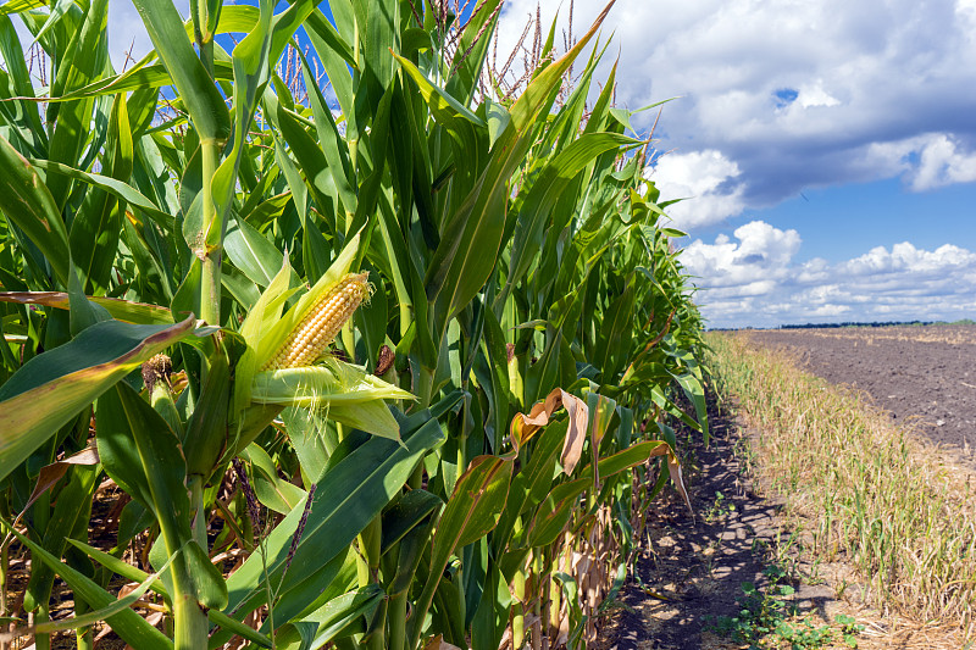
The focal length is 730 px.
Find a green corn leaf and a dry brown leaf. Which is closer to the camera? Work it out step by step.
Green corn leaf: at (332, 512), depth ≈ 91.6 cm
Dry brown leaf: at (544, 417), depth ≈ 114.0 cm
Depths: 91.6 < 114.0
Answer: green corn leaf
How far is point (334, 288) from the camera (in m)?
0.781
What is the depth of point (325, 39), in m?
1.064
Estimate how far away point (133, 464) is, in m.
0.776
